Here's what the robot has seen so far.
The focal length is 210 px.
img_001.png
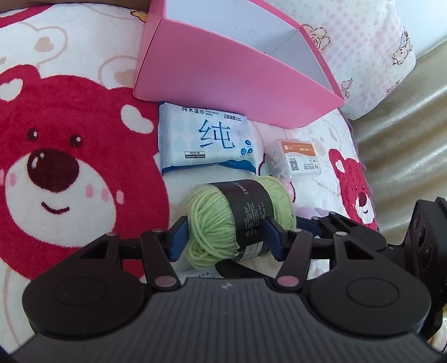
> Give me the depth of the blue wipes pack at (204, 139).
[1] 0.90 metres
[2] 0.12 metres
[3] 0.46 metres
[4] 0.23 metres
4
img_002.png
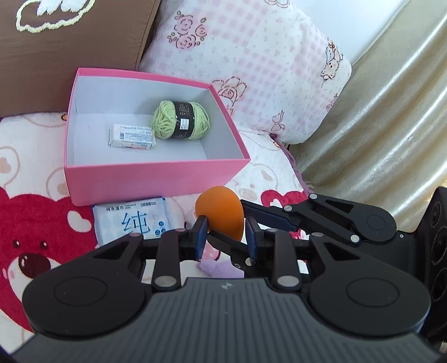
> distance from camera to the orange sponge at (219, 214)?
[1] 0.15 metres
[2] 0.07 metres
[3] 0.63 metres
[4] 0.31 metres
1
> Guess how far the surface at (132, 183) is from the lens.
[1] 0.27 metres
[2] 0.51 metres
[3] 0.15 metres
1
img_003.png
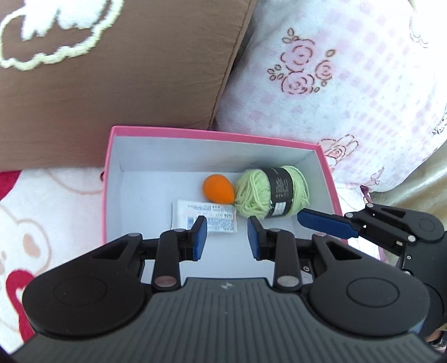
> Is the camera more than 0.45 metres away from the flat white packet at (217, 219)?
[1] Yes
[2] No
2
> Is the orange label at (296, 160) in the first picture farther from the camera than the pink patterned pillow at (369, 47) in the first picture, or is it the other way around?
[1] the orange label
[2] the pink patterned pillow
2
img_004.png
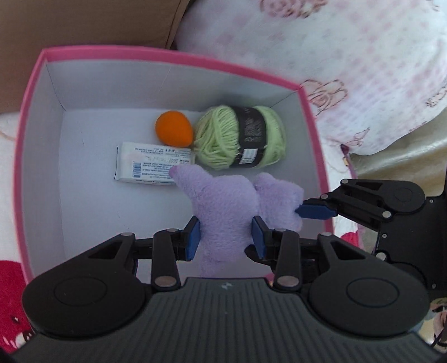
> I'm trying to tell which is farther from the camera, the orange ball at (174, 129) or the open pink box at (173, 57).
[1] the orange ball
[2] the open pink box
1
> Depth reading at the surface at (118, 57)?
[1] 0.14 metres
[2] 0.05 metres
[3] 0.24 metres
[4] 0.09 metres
1
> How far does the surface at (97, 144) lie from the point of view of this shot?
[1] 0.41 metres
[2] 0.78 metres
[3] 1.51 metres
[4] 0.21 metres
4
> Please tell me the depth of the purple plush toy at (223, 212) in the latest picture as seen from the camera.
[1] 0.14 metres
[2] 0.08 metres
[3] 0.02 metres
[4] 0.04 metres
1
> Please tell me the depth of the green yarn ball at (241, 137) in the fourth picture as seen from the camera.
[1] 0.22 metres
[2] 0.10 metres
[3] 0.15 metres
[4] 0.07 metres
1
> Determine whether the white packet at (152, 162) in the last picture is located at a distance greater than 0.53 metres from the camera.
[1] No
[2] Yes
1
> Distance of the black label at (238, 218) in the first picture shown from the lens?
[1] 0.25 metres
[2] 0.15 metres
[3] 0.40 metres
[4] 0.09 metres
2
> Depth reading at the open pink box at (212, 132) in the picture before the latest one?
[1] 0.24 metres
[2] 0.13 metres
1
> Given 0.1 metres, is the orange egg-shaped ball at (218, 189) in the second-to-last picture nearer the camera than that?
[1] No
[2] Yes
1
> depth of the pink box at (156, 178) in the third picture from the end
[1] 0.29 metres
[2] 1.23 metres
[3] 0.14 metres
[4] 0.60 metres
1
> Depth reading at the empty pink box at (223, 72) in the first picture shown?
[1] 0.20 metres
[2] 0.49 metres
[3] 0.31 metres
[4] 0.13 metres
1
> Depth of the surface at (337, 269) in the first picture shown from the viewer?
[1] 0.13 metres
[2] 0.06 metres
2
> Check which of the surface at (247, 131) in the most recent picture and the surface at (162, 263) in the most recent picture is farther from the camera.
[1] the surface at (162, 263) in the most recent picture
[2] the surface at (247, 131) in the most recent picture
2
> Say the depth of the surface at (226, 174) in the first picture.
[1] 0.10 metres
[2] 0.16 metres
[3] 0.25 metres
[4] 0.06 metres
3
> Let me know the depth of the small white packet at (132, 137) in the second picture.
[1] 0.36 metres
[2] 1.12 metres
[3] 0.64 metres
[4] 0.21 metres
1
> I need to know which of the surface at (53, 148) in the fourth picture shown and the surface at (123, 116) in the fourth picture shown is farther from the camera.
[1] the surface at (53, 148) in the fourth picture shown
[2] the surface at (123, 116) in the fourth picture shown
2
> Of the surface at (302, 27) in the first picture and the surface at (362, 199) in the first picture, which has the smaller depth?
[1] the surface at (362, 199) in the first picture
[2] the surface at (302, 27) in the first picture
2
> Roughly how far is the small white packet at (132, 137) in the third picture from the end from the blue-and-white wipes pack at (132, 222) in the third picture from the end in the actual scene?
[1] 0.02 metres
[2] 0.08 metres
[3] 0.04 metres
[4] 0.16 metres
4
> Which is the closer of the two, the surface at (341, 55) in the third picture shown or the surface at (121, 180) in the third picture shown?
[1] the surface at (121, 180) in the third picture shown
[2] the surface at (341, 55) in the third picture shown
2
